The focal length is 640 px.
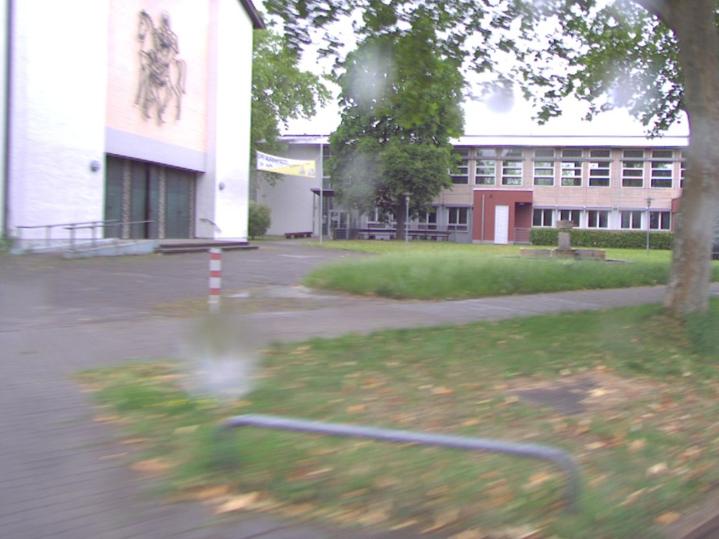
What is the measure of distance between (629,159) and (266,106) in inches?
1236

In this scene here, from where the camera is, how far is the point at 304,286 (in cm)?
1345

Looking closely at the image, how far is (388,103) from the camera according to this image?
14094 mm

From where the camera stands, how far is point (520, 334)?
315 inches

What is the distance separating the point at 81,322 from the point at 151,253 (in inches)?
594

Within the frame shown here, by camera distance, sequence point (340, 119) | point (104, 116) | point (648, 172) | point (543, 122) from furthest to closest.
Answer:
point (648, 172)
point (340, 119)
point (104, 116)
point (543, 122)

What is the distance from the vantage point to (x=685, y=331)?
25.8 feet

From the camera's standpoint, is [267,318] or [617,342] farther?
[267,318]

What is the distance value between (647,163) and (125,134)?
41.0 m

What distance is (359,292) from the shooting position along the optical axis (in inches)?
487

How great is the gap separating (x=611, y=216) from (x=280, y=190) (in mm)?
29107

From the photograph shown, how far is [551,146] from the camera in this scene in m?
52.2

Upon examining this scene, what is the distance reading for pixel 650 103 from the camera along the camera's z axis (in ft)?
57.1

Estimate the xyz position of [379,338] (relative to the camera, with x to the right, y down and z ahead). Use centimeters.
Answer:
(23, 74, 726)

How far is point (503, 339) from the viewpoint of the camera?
7.54m

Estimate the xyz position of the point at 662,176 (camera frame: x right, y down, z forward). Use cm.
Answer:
(2903, -848, 5891)

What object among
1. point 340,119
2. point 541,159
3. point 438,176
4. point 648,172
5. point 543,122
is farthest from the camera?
point 541,159

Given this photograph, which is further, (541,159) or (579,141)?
(541,159)

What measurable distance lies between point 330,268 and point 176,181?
18.3 meters

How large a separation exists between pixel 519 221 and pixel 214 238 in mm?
24566

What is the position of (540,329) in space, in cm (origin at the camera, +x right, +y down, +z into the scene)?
(235, 76, 816)

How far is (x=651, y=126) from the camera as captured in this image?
20.6 m

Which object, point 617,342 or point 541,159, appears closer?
point 617,342
